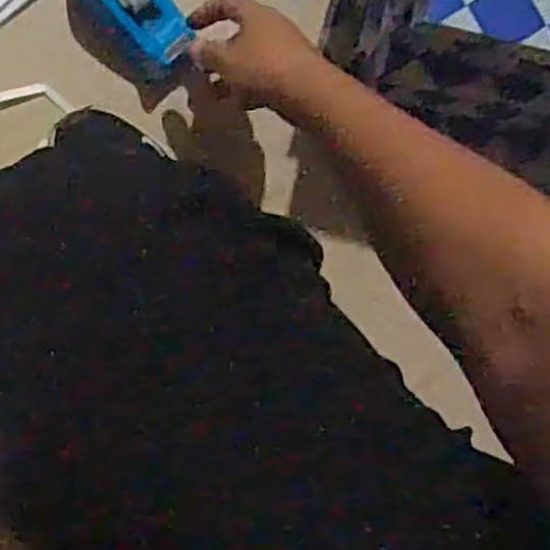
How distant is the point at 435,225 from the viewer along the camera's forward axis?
16.19 inches

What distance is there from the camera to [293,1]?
26.77 inches

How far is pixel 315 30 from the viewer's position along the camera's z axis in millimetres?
683

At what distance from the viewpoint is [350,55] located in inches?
24.91

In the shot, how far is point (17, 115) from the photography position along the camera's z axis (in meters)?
0.637

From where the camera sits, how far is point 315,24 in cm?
68.3

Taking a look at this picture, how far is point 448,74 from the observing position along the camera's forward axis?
0.572 m

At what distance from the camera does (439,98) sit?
58.4cm
